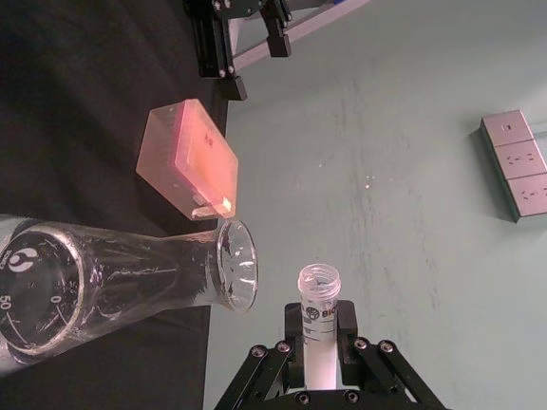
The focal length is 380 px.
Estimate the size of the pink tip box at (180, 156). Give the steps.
Physical span ~ 13.4 cm
Edge pixels: (151, 110), (220, 216)
Apparent span = sqrt((220 - 151)**2 + (216 - 110)**2) = 126 px
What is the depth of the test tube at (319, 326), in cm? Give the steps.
Physical span ~ 1.3 cm
Edge pixels: (303, 326), (336, 326)
Apparent span = 336 - 303 = 33 px
Distance = focal length * physical span / apparent span = 380 * 1.3 / 33 = 15.0 cm
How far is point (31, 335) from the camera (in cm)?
16.5
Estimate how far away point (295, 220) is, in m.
0.867
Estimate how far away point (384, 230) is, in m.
0.807
